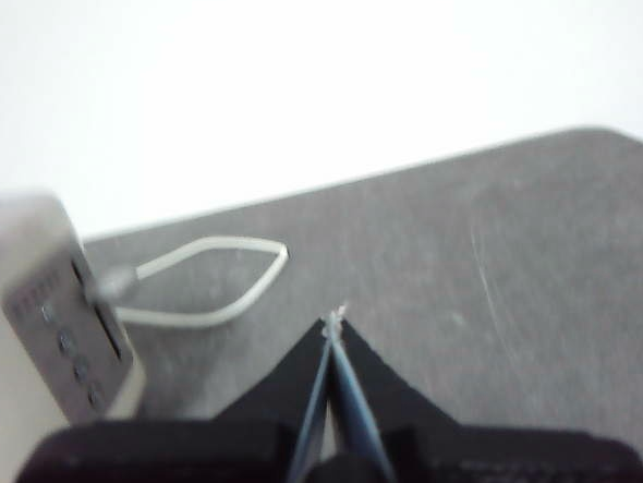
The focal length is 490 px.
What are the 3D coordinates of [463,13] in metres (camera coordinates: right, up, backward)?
(0.185, 0.297, -0.631)

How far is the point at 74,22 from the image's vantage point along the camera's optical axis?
0.62m

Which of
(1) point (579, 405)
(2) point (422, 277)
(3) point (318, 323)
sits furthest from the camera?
(2) point (422, 277)

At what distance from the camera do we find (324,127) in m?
0.70

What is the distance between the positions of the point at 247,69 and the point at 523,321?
1.586ft

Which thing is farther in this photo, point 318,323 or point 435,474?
point 318,323

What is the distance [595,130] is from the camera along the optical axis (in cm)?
69.9

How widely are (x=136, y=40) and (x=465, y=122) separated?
0.46 meters

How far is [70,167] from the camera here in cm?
71.8

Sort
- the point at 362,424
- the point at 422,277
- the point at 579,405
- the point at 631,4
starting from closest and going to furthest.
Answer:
the point at 362,424 → the point at 579,405 → the point at 422,277 → the point at 631,4

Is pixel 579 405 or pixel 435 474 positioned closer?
pixel 435 474

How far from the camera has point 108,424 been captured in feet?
0.19

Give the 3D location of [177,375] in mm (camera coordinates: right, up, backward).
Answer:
(-118, -110, -411)

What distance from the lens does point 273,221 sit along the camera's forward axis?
2.210 feet

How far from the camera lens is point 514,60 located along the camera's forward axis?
2.171ft

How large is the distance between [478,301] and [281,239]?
0.28 metres

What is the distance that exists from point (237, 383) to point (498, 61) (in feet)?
1.79

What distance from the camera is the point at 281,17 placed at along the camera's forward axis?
2.065 feet

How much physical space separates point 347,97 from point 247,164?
17.4 centimetres

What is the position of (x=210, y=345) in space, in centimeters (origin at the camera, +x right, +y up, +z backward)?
(-9.7, -9.1, -43.8)

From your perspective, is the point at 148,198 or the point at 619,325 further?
the point at 148,198

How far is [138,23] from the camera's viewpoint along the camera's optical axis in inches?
24.60

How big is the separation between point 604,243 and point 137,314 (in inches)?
17.86
